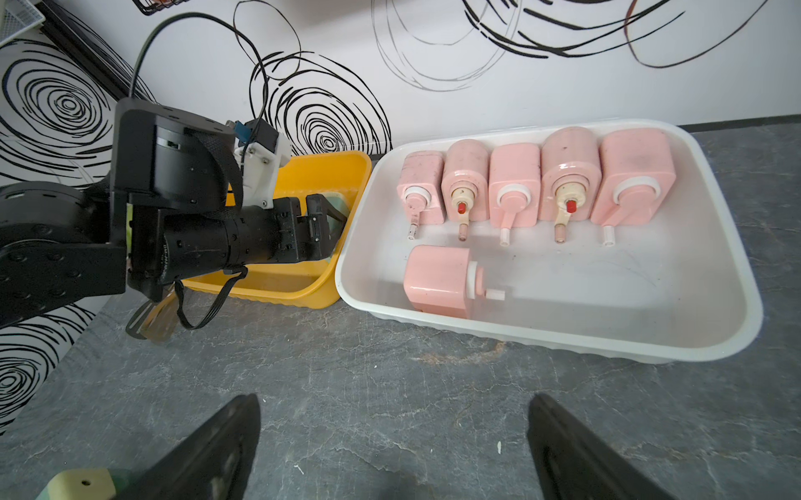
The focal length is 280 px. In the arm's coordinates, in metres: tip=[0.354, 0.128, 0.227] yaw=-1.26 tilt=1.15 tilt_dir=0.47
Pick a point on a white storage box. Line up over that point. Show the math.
White storage box: at (652, 299)
Going straight down, the gripper lands at: (471, 455)
Offset right in the picture: about 0.193 m
Offset up in the picture: about 0.114 m
Picture right, in the arm's axes = (cos(yaw), sin(yaw)) = (cos(-1.26), sin(-1.26)) = (0.306, -0.952)
Picture up, in the arm's axes = (-sin(yaw), cos(yaw)) = (0.952, 0.306)
Move = offset right * picture right + offset up * picture up = 0.193 * (0.306, -0.952) + 0.114 * (0.952, 0.306) = (0.168, -0.149) m
Goal = tip + move = (0.354, 0.128) + (0.168, -0.149) = (0.522, -0.021) m
Distance to move = sqrt(0.168^2 + (-0.149)^2) = 0.225 m
Lined up before moving (within 0.02 m)? 0.225 >= 0.02, so no
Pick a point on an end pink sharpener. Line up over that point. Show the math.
End pink sharpener: at (635, 151)
Going straight down, the gripper lands at: (471, 455)
Offset right in the picture: about 0.204 m
Offset up in the picture: about 0.221 m
Picture right, in the arm's axes = (cos(yaw), sin(yaw)) = (cos(-1.26), sin(-1.26)) = (0.306, -0.952)
Picture up, in the arm's axes = (-sin(yaw), cos(yaw)) = (0.952, 0.306)
Move = offset right * picture right + offset up * picture up = 0.204 * (0.306, -0.952) + 0.221 * (0.952, 0.306) = (0.273, -0.127) m
Goal = tip + move = (0.354, 0.128) + (0.273, -0.127) = (0.627, 0.001) m
Distance to move = sqrt(0.273^2 + (-0.127)^2) = 0.301 m
Lined up before moving (within 0.02 m)? 0.301 >= 0.02, so no
